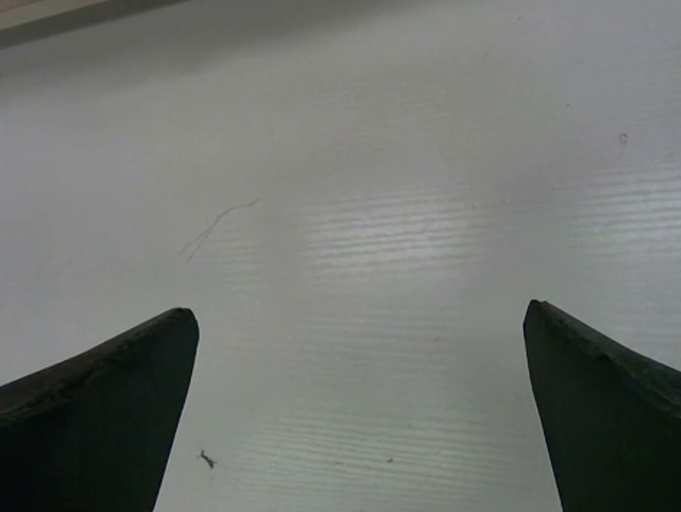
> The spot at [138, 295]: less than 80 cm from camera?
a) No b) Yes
b)
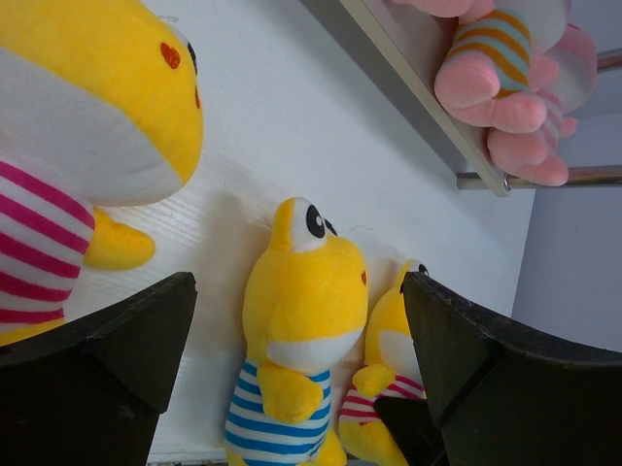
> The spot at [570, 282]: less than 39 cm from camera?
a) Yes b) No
b)
